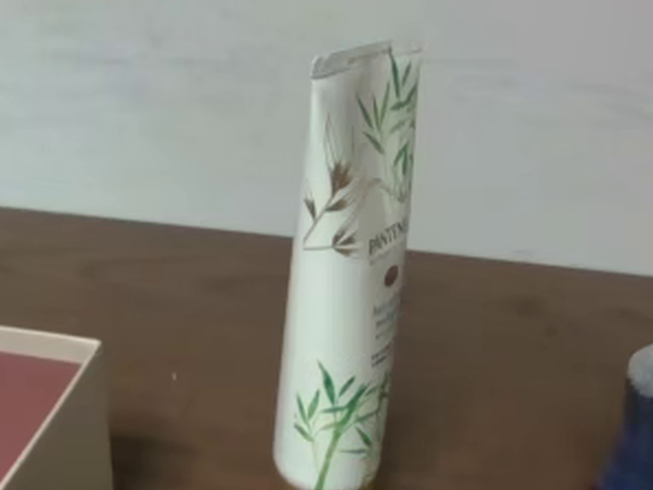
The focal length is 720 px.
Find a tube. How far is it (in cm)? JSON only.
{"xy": [350, 286], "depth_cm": 26.6}
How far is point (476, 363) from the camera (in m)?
0.459
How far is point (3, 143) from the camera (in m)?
0.643
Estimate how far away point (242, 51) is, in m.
0.552
